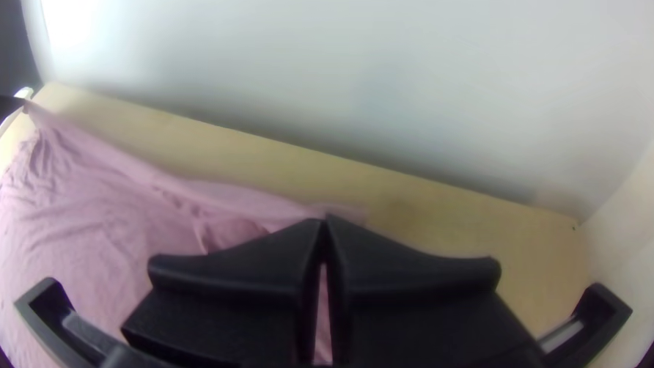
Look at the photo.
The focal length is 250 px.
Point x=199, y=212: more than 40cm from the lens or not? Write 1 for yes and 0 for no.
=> 0
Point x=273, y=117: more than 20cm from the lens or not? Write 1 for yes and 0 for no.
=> 1
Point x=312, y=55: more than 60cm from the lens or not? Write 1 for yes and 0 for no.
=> 0
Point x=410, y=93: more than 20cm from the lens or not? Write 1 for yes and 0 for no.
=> 1
